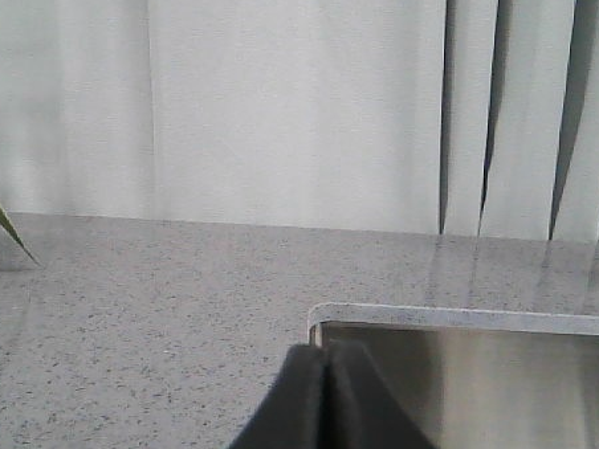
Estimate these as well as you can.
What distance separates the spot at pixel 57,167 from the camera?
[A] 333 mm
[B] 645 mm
B

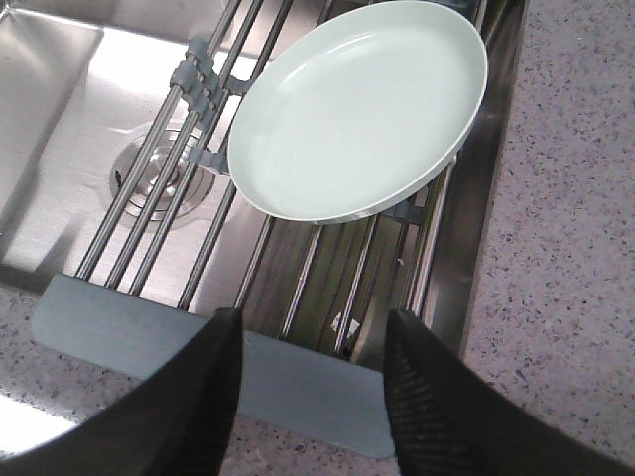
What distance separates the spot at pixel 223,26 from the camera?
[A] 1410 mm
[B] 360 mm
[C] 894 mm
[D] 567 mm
B

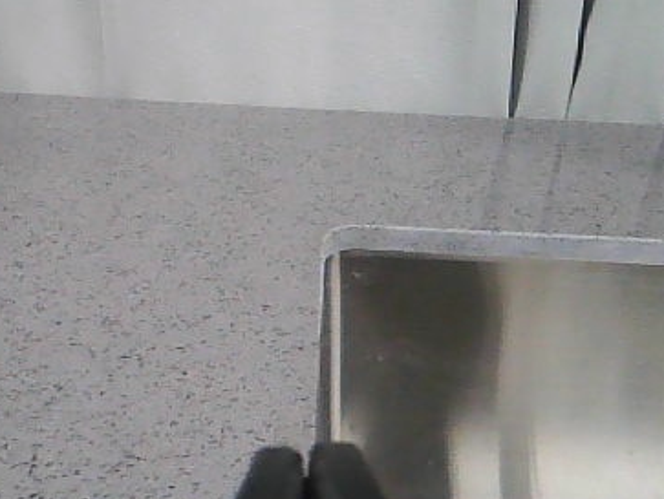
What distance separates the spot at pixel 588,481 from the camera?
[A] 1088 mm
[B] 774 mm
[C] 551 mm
C

